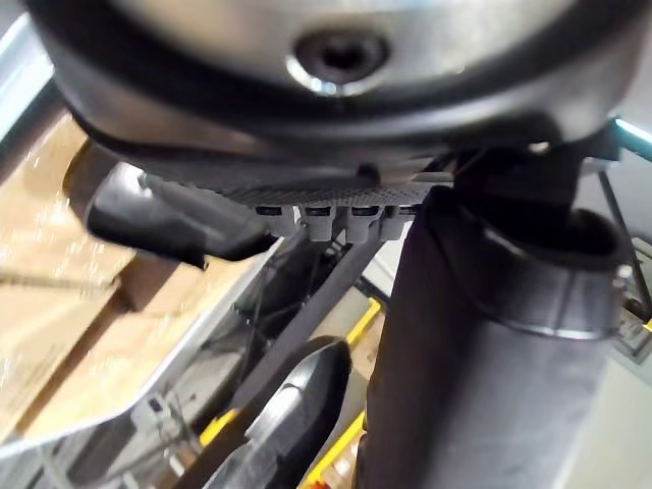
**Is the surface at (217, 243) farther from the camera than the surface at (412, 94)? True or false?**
True.

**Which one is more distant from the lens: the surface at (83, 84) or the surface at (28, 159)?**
The surface at (28, 159) is deeper.

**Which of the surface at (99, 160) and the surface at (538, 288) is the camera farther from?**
The surface at (99, 160) is further away.

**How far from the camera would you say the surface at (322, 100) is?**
About 43mm from the camera.

